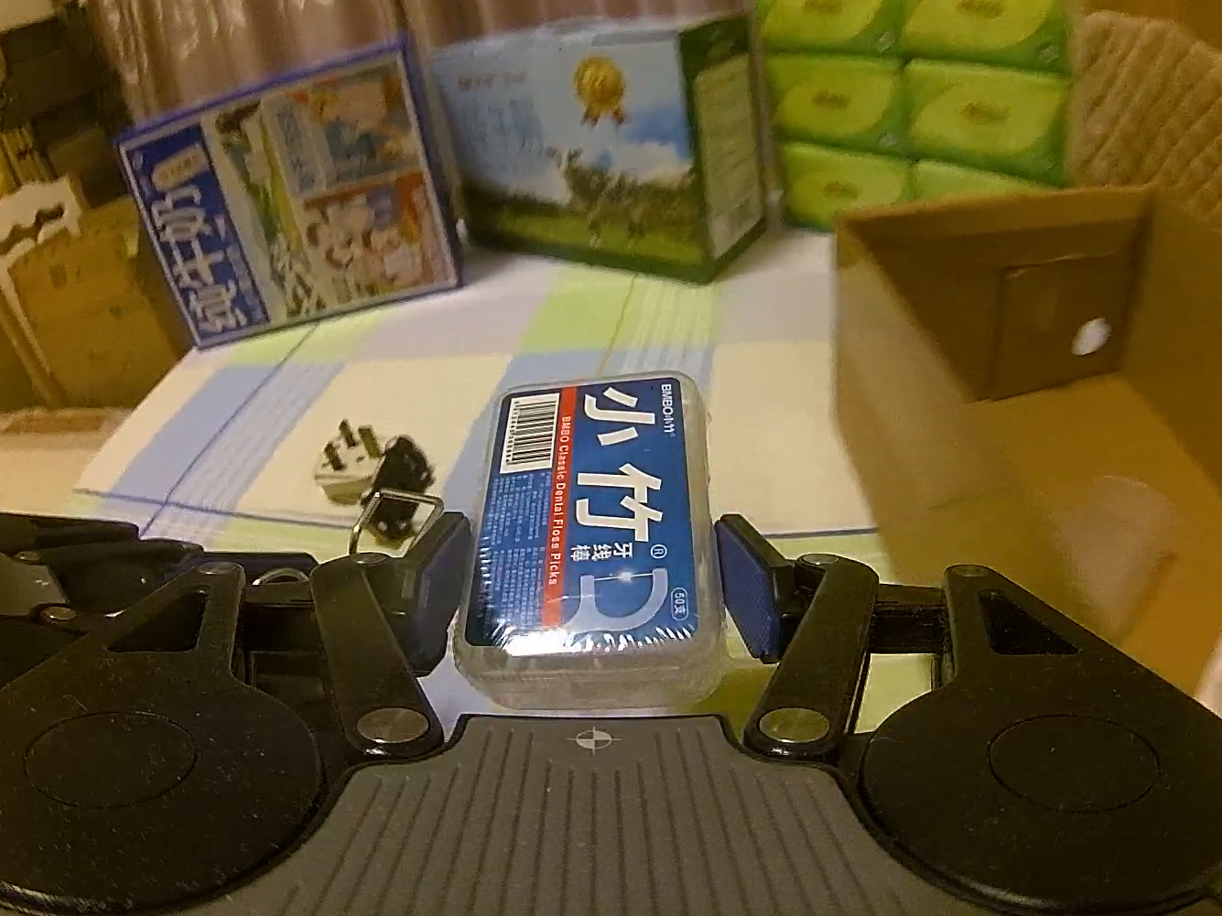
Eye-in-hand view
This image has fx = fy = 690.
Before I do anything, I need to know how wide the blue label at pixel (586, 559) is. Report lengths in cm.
4.2 cm.
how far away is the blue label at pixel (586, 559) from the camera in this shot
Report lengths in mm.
125 mm.
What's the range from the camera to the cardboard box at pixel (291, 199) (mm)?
536 mm.
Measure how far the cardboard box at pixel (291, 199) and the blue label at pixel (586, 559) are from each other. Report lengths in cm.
51.6 cm.
